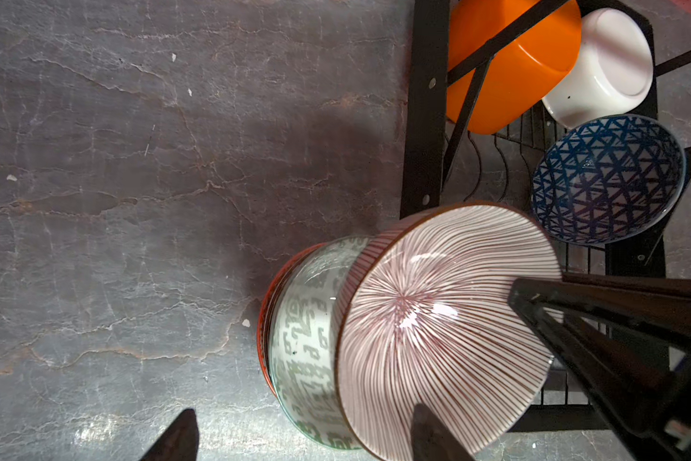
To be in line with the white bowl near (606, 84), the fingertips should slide 293 mm right.
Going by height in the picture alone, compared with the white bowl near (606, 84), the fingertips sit lower.
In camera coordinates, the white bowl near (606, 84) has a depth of 308 mm.
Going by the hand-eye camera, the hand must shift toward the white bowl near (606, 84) up.
